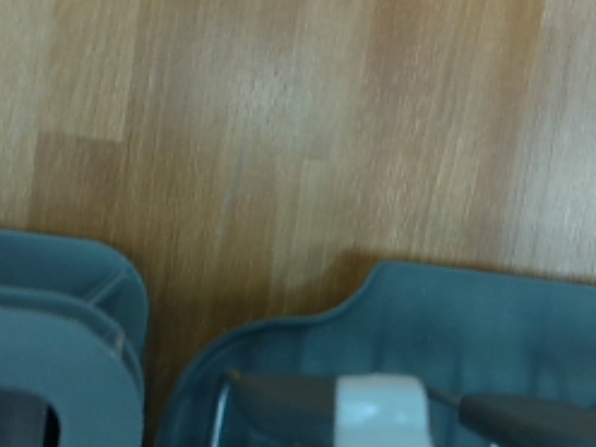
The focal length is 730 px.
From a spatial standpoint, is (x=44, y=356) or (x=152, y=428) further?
(x=152, y=428)

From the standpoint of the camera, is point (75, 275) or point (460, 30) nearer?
point (75, 275)

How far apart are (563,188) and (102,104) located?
17.8 centimetres

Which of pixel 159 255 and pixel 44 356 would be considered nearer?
pixel 44 356

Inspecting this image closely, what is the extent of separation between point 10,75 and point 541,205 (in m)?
0.20

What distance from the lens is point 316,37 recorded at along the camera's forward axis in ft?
0.87

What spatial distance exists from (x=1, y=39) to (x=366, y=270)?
0.15 metres

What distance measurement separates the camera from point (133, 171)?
258 millimetres

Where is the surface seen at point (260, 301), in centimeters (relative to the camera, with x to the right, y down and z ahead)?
(-1.4, 2.9, 27.1)

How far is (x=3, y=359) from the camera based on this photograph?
5.57 inches

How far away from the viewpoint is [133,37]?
0.25m

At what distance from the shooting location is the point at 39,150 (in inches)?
9.92

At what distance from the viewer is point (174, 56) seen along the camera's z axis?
0.26 meters

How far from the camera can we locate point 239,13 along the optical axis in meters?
0.26

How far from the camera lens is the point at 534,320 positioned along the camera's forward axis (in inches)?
10.65

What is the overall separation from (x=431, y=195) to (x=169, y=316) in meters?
0.11

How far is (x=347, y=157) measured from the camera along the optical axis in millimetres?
272

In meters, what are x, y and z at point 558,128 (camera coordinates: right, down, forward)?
(0.102, -0.037, 0.287)

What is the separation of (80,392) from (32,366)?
1.0 centimetres

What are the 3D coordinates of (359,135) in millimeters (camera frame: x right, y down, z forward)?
(23, -33, 272)

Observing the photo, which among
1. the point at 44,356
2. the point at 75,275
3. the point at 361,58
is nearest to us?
the point at 44,356

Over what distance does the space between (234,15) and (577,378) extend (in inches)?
7.24

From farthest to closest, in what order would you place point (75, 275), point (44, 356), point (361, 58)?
point (361, 58) → point (75, 275) → point (44, 356)
